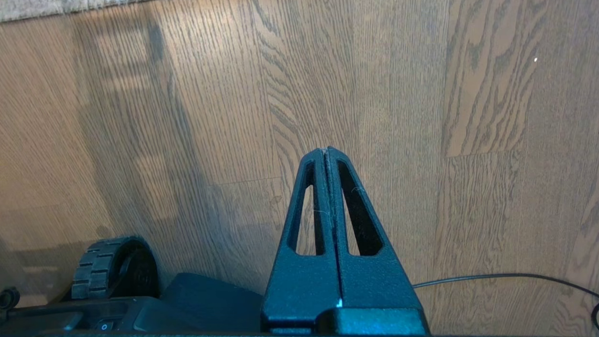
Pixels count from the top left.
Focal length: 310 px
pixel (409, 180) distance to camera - 492 millimetres.
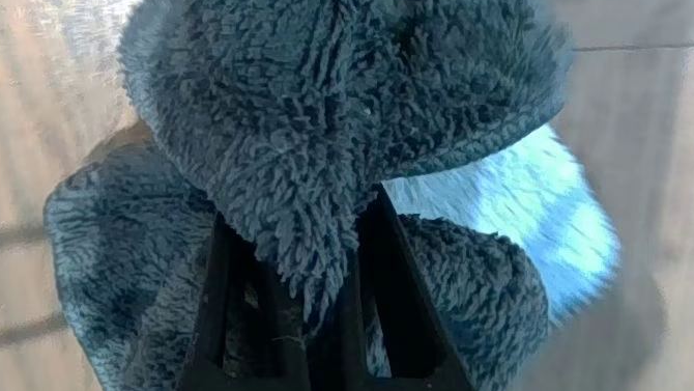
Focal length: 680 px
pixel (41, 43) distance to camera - 166 millimetres.
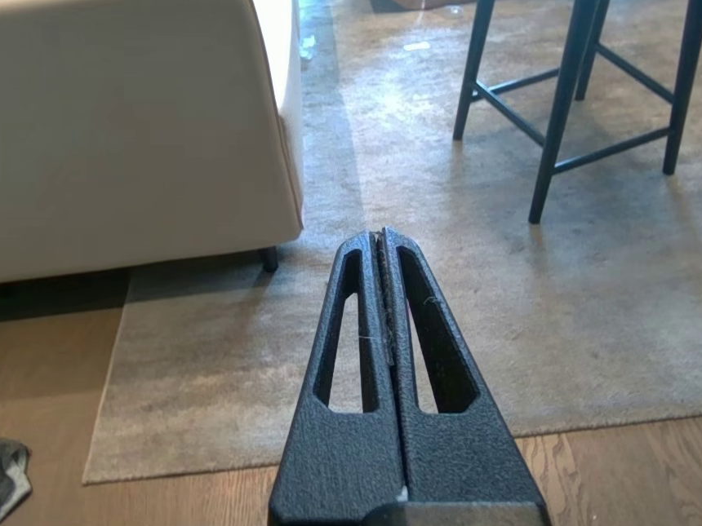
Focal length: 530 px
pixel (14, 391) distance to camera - 1066 millimetres.
